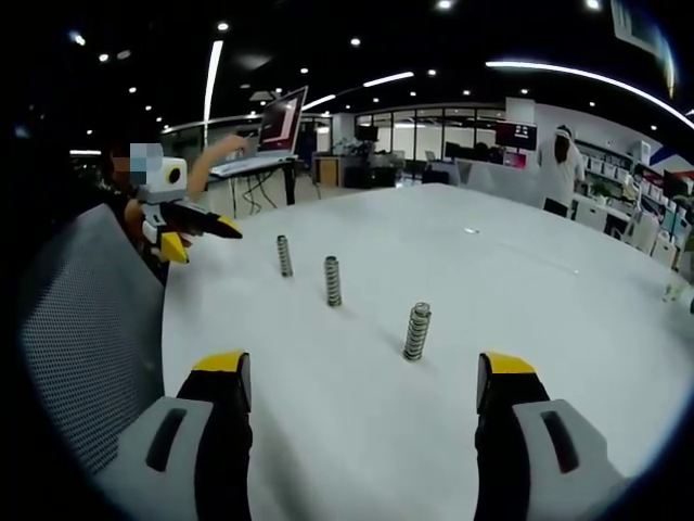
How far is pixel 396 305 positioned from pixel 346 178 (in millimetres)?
5099

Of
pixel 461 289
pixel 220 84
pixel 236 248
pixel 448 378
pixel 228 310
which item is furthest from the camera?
pixel 220 84

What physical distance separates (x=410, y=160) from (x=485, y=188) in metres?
4.623

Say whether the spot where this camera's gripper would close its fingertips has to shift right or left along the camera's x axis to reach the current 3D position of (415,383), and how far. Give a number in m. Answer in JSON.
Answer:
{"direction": "right", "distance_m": 0.045}

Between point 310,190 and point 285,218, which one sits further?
point 310,190

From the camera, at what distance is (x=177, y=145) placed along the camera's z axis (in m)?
4.229

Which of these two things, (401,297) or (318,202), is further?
(318,202)

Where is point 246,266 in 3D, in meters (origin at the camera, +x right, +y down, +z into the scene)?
(-0.181, 0.015, 0.353)

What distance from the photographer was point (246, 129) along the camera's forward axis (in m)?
4.998

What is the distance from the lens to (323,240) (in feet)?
1.462

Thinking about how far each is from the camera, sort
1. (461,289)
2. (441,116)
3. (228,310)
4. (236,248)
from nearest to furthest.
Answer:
(228,310), (461,289), (236,248), (441,116)

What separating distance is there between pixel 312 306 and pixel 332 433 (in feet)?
0.506

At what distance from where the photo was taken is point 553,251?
39.3 cm

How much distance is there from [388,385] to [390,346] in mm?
45

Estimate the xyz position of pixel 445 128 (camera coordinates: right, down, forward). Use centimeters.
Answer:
(210.5, -303.6, 452.8)

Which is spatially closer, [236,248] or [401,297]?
[401,297]

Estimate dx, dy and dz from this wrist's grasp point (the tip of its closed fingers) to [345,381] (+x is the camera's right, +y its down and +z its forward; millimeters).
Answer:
(-13, 39, 43)

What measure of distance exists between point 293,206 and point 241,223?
0.187 meters

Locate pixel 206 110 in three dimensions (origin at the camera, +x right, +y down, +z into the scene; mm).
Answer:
(-3789, -3737, 4017)

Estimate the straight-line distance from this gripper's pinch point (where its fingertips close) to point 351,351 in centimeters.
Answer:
7.8

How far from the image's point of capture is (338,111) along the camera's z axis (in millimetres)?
5338

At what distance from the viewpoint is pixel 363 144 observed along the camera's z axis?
15.333ft

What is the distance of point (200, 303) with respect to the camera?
0.840 feet

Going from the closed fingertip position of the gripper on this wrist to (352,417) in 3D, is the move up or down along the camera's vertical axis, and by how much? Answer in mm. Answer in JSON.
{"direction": "down", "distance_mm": 54}

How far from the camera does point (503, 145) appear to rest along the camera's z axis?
2768 mm

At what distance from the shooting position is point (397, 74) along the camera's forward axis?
3763 mm

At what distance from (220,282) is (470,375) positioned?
1.121 feet
